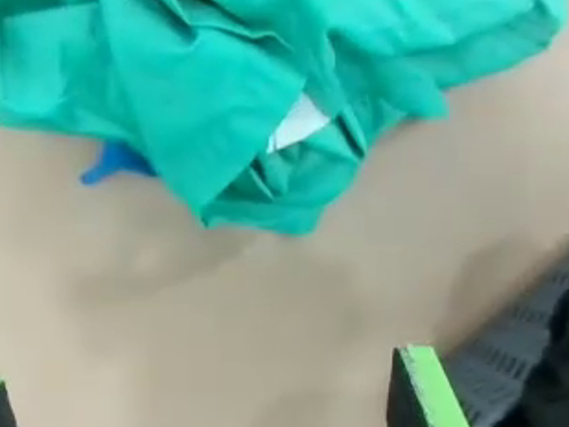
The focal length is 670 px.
From the lens, the spot at x=78, y=94 is about 0.299 meters away.
In camera coordinates, the green garment @ x=236, y=15 has a depth of 0.270 meters.
distance from the spot at x=302, y=278 to the green garment @ x=236, y=15 is roughly 0.188 meters
